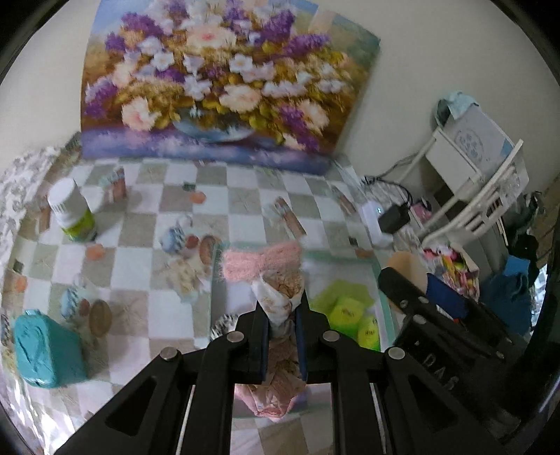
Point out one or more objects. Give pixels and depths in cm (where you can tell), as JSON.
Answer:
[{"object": "teal box", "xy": [46, 350]}, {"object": "soft fabric toy", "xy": [280, 298], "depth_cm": 9.3}, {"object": "checkered tablecloth", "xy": [140, 273], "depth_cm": 25.8}, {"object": "green cloth", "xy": [341, 292], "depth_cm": 34.7}, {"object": "flower painting", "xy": [224, 81], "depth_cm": 30.9}, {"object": "tray", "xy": [382, 308], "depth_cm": 34.6}]

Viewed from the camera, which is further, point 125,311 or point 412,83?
point 412,83

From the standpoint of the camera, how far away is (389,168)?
63.8 centimetres

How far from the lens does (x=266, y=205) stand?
401 millimetres

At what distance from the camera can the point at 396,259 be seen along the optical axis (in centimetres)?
14.4

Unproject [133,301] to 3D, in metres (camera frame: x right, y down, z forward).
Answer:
(-0.197, 0.083, 0.235)

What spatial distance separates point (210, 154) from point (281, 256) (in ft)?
1.27

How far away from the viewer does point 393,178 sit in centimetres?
66.9

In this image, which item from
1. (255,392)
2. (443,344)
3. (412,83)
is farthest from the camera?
(412,83)

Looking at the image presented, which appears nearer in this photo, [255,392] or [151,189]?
[255,392]

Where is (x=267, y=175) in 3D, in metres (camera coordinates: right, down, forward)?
(-0.026, -0.142, 0.455)

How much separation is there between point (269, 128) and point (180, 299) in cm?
36.2

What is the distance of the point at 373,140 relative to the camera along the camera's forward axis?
55.2 cm

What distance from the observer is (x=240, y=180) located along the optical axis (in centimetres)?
41.6

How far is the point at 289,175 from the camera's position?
483 millimetres

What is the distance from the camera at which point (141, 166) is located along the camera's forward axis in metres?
0.35

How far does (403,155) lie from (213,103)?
60.8 cm

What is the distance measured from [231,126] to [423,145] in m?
0.64
